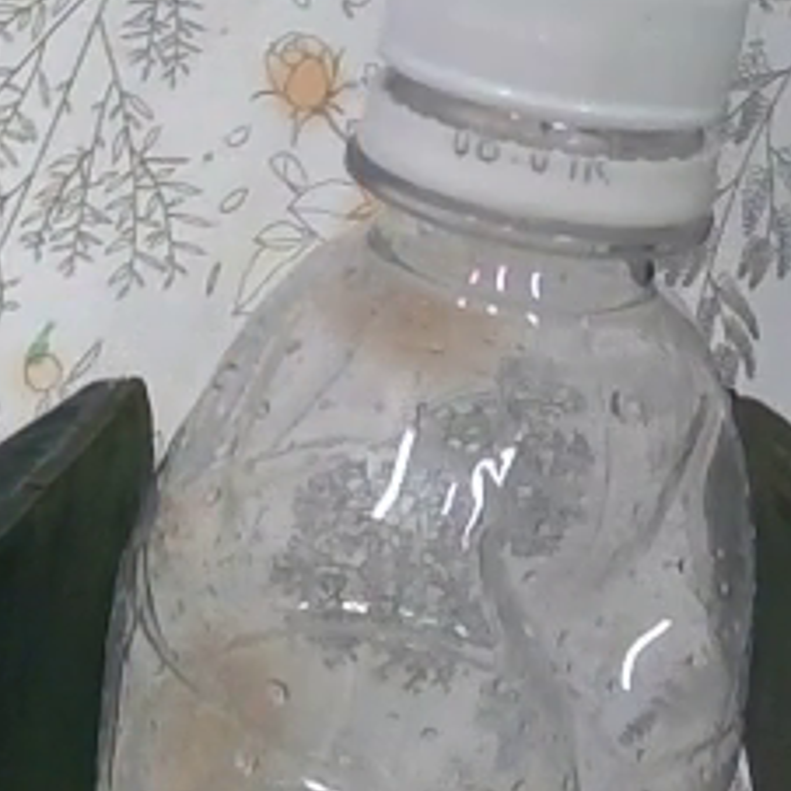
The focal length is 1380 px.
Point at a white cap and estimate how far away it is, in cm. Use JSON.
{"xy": [533, 19], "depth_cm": 10.0}
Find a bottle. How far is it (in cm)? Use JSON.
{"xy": [425, 684], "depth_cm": 10.7}
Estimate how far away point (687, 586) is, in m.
0.115
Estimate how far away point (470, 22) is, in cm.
10.1
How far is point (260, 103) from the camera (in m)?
0.322
